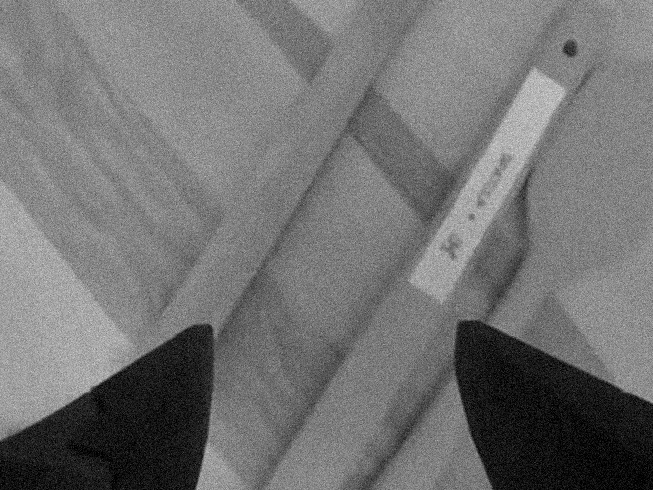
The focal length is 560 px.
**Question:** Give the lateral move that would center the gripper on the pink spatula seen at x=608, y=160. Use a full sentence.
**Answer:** Measured left/right from the fingertips, the pink spatula seen at x=608, y=160 sits 84 millimeters right.

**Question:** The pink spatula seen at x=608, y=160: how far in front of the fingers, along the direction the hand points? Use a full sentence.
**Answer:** Looking down the gripper's axis, the fingertips are behind the pink spatula seen at x=608, y=160 by 69 millimeters.

